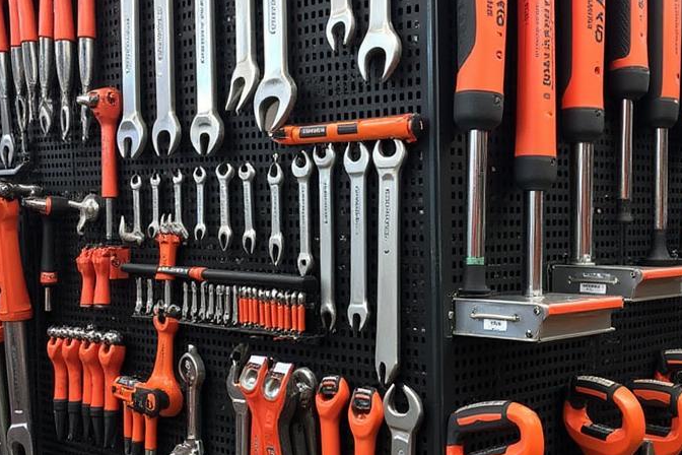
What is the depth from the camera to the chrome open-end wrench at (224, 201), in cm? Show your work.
Edges: (224, 164), (224, 250)
Actual size across the view ≈ 21.7 cm
Size in the image = 250 - 164 = 86 px
Focal length ≈ 960 px
Depth = focal length * actual size / size in the image = 960 * 21.7 / 86 = 242.2 cm
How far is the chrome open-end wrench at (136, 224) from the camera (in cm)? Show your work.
Edges: (132, 175), (134, 244)
Actual size across the view ≈ 19.4 cm
Size in the image = sqrt((134 - 132)^2 + (244 - 175)^2) = 69 px
Depth = focal length * actual size / size in the image = 960 * 19.4 / 69 = 269.9 cm
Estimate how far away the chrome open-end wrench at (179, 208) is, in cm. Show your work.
Edges: (177, 169), (182, 237)
Actual size across the view ≈ 18.3 cm
Size in the image = sqrt((182 - 177)^2 + (237 - 169)^2) = 68 px
Depth = focal length * actual size / size in the image = 960 * 18.3 / 68 = 258.4 cm
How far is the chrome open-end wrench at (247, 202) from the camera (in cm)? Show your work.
Edges: (246, 161), (247, 254)
Actual size across the view ≈ 22.5 cm
Size in the image = sqrt((247 - 246)^2 + (254 - 161)^2) = 93 px
Depth = focal length * actual size / size in the image = 960 * 22.5 / 93 = 232.3 cm
